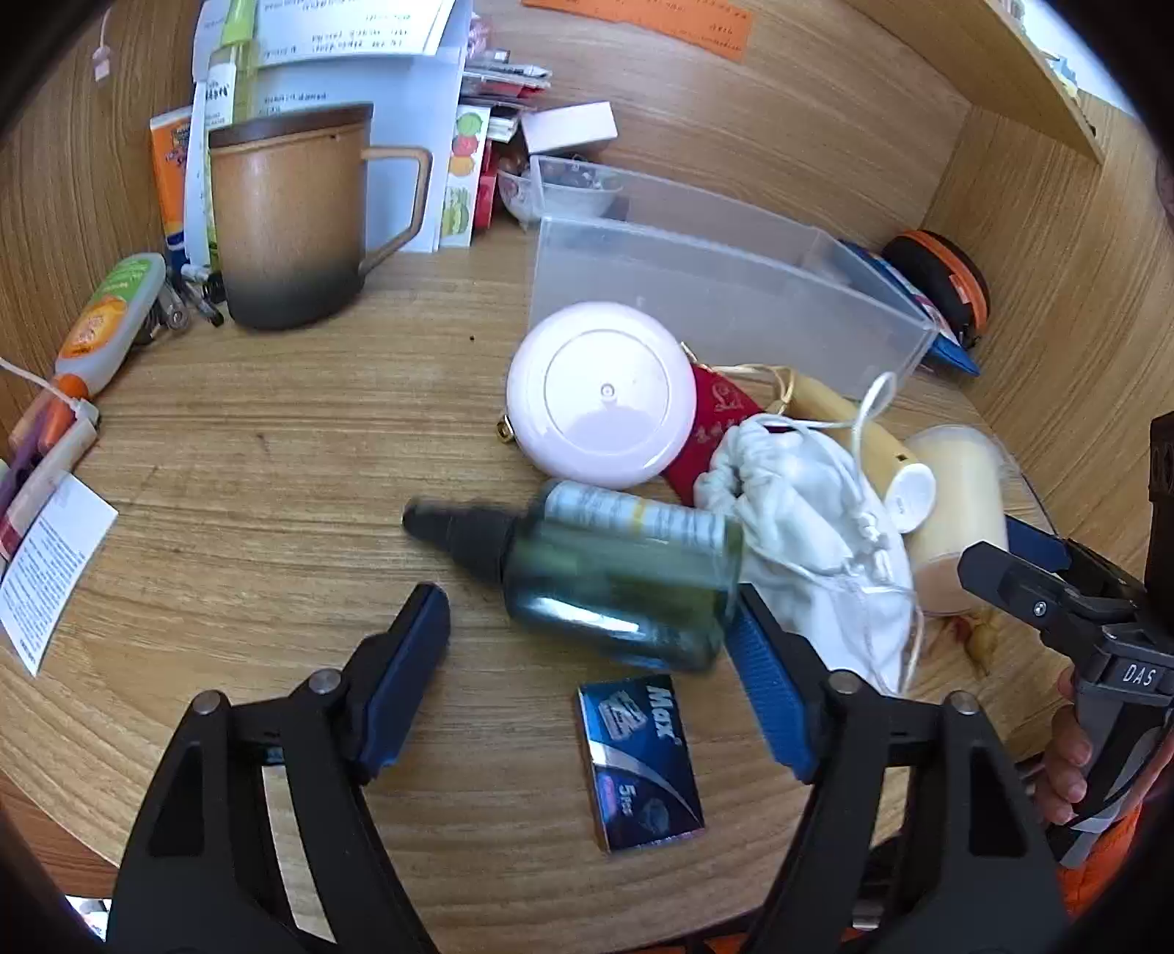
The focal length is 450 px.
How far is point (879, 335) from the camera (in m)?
0.22
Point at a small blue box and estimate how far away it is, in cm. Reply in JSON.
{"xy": [637, 750], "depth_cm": 10.0}
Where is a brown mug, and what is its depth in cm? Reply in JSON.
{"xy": [287, 173], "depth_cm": 13.0}
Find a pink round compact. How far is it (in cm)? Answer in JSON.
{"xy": [601, 395], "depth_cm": 14.2}
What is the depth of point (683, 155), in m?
0.35
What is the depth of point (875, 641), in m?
0.12
